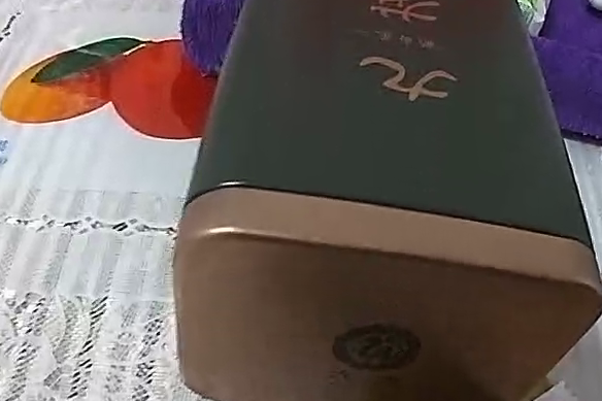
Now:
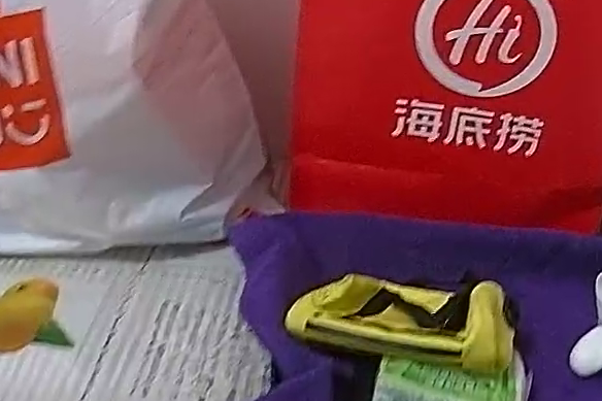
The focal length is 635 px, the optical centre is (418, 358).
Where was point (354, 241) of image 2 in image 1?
out of view
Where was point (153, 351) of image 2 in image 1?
out of view
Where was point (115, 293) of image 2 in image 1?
out of view
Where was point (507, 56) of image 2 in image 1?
out of view
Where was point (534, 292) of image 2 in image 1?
out of view
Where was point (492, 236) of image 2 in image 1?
out of view
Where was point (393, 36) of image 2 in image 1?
out of view
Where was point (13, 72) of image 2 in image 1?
out of view
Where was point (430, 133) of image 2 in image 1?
out of view
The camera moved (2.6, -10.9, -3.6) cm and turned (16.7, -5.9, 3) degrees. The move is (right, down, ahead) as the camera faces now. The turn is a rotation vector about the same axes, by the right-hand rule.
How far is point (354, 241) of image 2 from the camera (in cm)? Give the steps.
In image 1: out of view, so can't triangulate
Estimated depth: about 38.4 cm
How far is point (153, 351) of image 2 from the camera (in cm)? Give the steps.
In image 1: out of view, so can't triangulate
Estimated depth: about 32.8 cm
